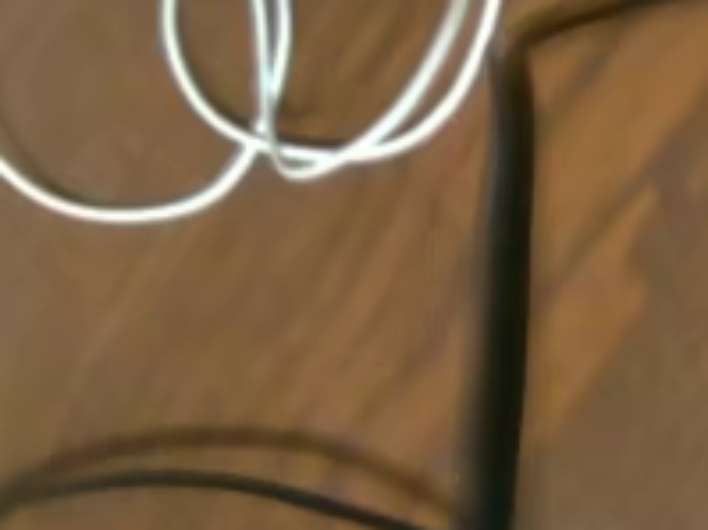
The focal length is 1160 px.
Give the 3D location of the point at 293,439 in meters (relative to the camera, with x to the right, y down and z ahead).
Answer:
(-0.015, 0.048, 0.321)

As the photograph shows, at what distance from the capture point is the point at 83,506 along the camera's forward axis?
347mm

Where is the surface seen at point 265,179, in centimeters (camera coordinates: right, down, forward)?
(-2.3, -2.4, 32.9)

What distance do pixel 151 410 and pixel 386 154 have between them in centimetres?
10.1

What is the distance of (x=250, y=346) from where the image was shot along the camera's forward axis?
1.075ft

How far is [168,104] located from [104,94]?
0.022m

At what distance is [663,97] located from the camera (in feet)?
0.935

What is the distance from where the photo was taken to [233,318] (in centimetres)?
33.1

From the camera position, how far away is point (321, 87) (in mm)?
323

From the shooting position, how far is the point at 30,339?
1.175ft

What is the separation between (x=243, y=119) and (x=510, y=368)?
105mm

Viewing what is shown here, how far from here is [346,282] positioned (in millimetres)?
317

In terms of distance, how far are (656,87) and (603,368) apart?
7.2 centimetres

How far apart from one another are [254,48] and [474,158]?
2.90 inches

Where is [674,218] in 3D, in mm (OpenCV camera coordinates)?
(80, -12, 282)

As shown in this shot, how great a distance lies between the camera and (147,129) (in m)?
0.345

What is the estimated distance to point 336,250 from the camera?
1.047 feet

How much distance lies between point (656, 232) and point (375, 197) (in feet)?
0.252
